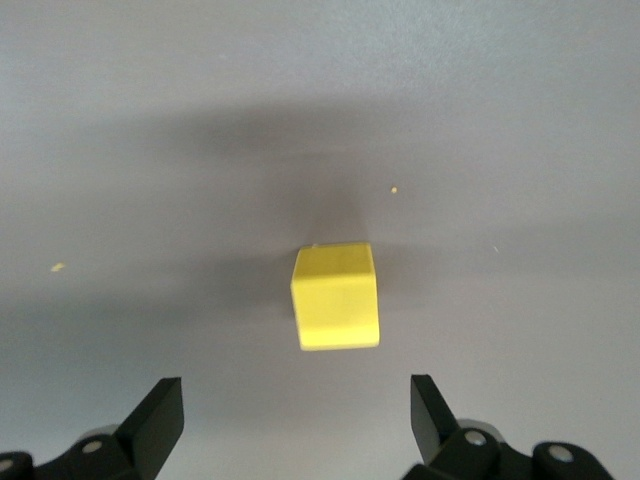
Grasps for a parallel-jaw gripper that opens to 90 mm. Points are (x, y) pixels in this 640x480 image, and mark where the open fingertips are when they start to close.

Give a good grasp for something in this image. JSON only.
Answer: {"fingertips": [[284, 293], [391, 285]]}

